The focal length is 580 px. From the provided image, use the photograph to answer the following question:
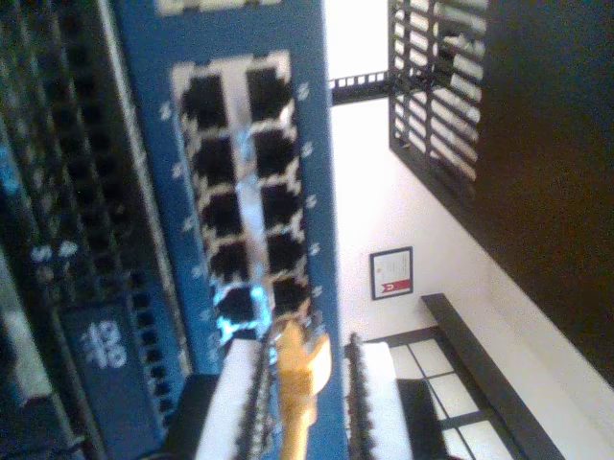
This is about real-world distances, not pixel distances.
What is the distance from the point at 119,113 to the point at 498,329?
453.2cm

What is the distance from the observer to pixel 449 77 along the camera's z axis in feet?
1.400

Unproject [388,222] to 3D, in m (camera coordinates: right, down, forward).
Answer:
(0.509, -0.036, 4.013)

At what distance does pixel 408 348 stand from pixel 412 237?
0.897m

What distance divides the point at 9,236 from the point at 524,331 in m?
4.389

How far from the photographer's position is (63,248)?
125 mm

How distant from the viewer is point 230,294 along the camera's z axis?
0.506ft

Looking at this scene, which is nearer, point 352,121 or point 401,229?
point 352,121

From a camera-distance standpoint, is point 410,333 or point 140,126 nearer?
point 140,126

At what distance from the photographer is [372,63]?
277.6 centimetres

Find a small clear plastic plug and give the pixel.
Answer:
(291,321)

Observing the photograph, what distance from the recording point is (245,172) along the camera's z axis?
138mm

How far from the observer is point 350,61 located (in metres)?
2.744

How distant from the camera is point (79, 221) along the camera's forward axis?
0.123m

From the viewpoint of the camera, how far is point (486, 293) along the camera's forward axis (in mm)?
4664

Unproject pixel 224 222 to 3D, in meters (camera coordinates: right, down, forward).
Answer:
(-0.022, -0.001, 0.144)

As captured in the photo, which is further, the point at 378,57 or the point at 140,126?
the point at 378,57

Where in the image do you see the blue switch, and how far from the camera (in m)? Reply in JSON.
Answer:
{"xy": [316, 144], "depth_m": 0.139}

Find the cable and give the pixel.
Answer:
(300, 384)

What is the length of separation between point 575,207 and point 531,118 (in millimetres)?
58
